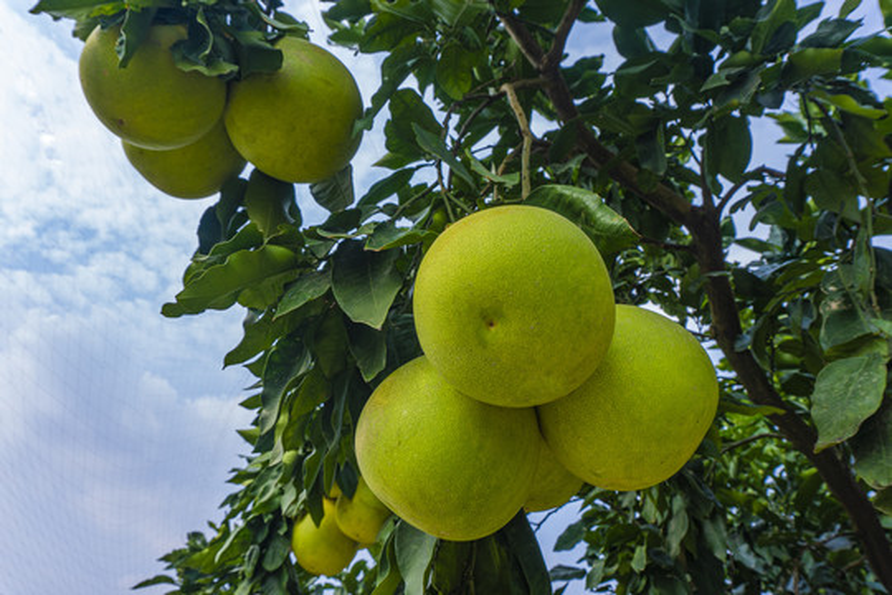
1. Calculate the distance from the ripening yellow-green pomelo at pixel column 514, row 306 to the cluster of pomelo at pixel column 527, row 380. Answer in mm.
Estimated: 55 millimetres.
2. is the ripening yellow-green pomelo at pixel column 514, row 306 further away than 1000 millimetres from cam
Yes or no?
no
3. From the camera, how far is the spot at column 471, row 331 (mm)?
Roughly 560 millimetres from the viewpoint.
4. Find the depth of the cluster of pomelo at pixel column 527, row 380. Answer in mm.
The cluster of pomelo at pixel column 527, row 380 sits about 566 millimetres away.
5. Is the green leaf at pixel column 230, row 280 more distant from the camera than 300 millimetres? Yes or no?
yes
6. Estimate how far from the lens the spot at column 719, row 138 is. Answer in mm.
Its depth is about 910 millimetres.
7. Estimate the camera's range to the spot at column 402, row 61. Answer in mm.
Around 863 millimetres.
